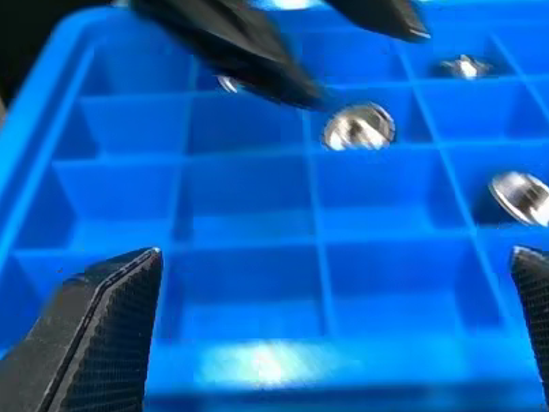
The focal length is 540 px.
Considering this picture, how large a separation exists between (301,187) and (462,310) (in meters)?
0.08

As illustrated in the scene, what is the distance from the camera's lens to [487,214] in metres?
0.22

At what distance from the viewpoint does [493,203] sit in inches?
8.60

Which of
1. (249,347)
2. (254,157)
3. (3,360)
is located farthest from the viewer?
(254,157)

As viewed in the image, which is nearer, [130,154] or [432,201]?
[432,201]

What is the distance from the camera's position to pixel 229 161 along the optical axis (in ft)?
0.74

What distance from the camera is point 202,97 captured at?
0.26m

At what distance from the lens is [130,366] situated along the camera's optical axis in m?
0.08

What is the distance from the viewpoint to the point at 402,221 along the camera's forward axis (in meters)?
0.23

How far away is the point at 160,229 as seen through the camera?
0.23 m

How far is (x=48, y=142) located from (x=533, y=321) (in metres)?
0.20

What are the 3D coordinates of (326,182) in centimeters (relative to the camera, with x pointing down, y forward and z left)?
(-1.0, 23.2, -2.2)

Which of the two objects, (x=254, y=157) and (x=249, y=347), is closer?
(x=249, y=347)

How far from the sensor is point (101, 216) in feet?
0.78

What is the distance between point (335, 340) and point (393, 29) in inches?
4.20

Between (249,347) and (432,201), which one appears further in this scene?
(432,201)

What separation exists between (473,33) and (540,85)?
0.05m

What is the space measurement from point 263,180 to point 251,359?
10.7cm

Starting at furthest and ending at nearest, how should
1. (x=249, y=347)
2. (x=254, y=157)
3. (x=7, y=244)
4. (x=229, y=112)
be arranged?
(x=229, y=112)
(x=254, y=157)
(x=7, y=244)
(x=249, y=347)

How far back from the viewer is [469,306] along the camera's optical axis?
0.19 metres

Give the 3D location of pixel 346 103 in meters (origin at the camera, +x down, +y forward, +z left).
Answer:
(-0.049, 0.260, -0.035)

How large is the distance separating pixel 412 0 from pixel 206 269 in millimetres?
117

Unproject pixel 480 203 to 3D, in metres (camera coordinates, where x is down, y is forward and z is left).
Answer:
(-0.001, 0.223, -0.085)
